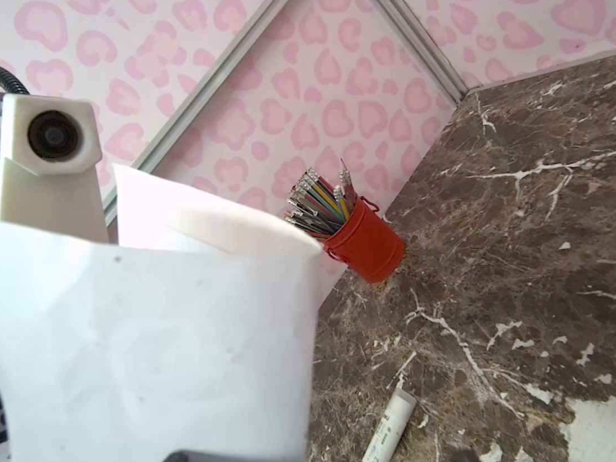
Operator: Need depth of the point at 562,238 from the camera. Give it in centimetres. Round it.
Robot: About 40 cm.
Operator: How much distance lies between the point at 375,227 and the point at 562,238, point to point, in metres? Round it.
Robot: About 0.25 m.
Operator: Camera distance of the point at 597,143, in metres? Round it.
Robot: About 0.43 m.
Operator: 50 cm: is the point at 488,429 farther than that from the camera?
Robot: No.
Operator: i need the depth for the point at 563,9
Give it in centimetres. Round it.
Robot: About 54 cm.
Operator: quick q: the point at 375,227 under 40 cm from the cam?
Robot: No.
